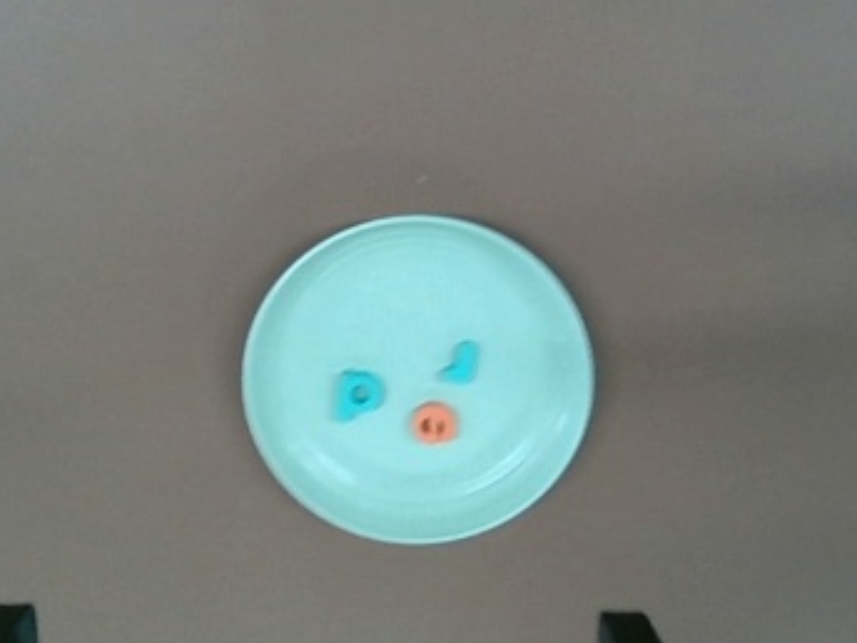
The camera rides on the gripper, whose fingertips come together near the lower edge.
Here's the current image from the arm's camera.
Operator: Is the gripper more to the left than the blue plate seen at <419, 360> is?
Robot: yes
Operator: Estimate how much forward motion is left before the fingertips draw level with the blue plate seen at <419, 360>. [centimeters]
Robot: Looks like 40.3 cm.
